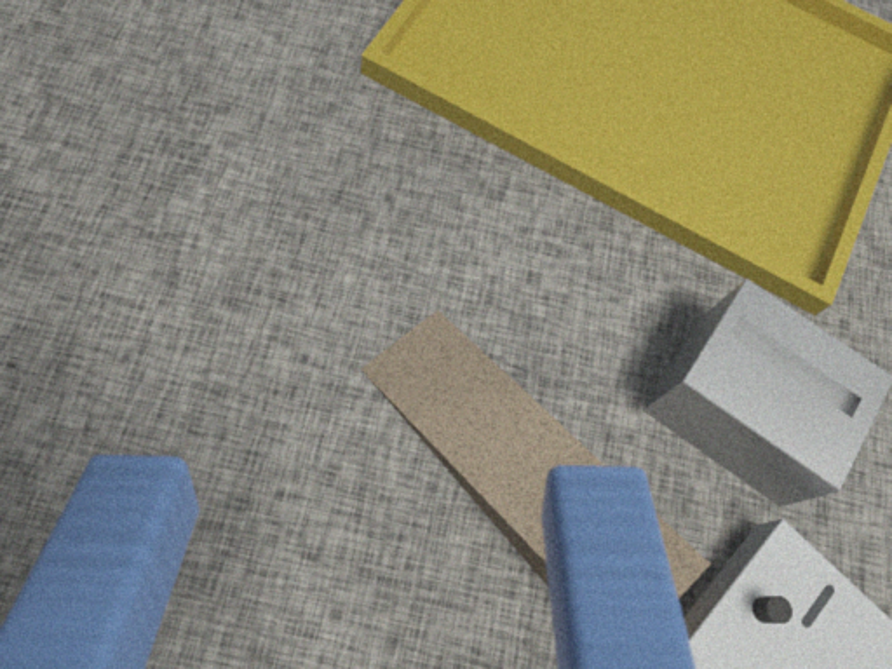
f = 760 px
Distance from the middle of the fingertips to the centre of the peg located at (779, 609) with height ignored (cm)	17 cm
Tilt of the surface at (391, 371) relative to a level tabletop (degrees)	13°
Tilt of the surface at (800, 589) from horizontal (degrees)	0°
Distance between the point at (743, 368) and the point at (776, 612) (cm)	10 cm
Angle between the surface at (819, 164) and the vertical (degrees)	90°
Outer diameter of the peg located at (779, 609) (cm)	1 cm
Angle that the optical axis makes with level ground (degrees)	68°
